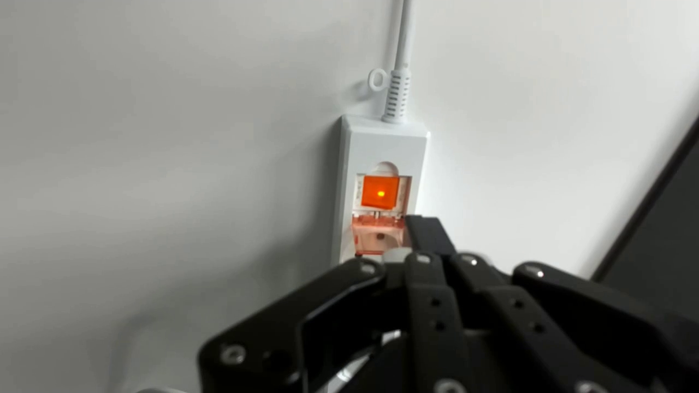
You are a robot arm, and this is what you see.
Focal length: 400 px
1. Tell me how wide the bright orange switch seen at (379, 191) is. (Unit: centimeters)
2.1 centimeters
